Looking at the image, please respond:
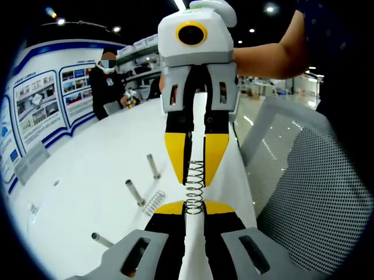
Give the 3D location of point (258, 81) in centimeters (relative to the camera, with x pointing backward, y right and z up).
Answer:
(-452.5, 308.8, 279.5)

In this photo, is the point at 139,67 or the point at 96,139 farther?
the point at 139,67

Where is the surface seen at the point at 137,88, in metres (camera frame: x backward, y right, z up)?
(-2.449, -1.205, 1.256)

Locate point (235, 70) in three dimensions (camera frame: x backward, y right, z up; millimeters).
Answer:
(-112, 48, 79)

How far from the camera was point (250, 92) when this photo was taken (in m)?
4.815

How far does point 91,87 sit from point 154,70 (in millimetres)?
1267

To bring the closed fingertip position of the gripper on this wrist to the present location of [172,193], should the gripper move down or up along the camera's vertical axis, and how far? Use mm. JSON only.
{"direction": "down", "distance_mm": 36}

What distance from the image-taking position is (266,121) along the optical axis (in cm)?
24.5

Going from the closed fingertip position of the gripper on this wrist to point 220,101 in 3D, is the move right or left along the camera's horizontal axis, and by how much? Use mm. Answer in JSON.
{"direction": "right", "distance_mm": 25}

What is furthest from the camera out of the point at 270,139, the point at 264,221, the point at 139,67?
the point at 139,67

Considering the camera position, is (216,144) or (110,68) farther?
(110,68)

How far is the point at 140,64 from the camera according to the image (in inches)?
102.68

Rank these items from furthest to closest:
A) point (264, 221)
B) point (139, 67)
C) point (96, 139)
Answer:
point (139, 67), point (96, 139), point (264, 221)

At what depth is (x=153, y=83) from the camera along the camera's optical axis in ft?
6.854

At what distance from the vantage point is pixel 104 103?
3.877 feet

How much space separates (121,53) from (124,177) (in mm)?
2917

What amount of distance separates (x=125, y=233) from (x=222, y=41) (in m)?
0.284

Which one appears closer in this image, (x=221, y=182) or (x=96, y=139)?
(x=221, y=182)

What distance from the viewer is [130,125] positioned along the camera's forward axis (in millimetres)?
634

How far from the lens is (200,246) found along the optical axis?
12.5 cm

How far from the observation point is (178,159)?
0.357ft

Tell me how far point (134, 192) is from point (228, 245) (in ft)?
0.577

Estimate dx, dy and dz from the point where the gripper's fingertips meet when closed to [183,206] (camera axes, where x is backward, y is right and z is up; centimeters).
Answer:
(2.2, -1.0, 0.6)

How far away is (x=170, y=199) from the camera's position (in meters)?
0.207

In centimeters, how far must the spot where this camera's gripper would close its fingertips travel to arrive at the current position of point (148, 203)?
11.6

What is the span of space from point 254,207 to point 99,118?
5.698 ft

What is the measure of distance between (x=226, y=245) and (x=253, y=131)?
28.4 cm
